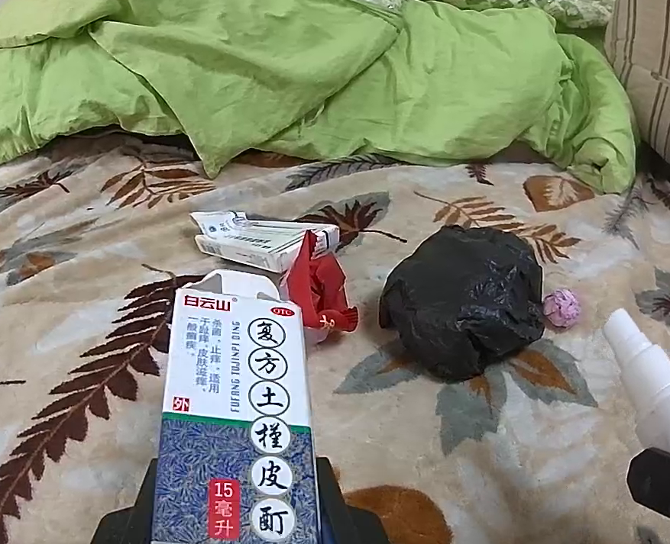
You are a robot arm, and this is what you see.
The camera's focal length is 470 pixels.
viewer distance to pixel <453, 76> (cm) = 60.2
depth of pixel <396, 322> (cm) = 26.4
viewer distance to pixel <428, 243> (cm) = 29.1
